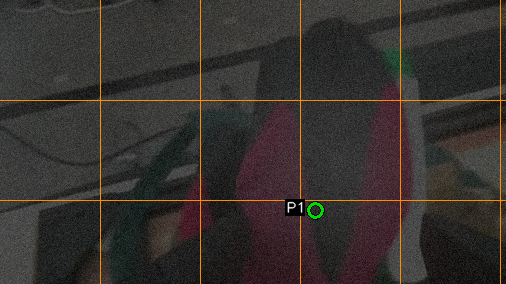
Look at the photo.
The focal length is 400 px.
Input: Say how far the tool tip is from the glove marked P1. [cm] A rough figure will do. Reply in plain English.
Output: That's about 1 centimetre.
